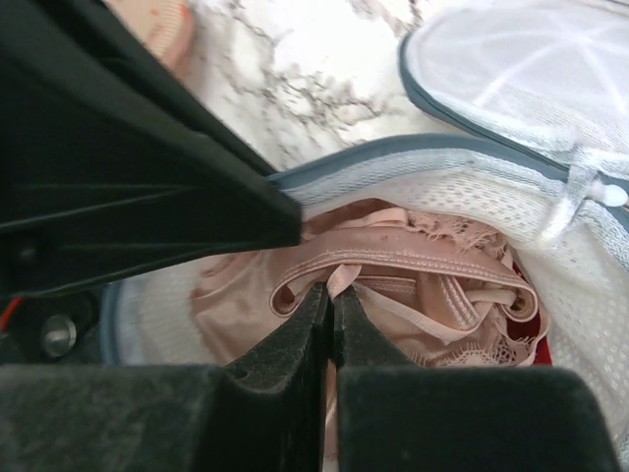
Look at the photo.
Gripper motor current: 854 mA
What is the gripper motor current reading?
The gripper motor current is 854 mA.
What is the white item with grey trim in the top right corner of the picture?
A mesh flap or lid
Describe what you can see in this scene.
A dark gripper is pinching a strap of a soft pink garment inside a white mesh bag with grey trim. The bag is lying open on a white surface with grey marbling. Another dark, pointed object is close to the camera on the left.
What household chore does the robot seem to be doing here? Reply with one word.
Laundry
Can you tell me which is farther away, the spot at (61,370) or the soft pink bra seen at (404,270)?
the soft pink bra seen at (404,270)
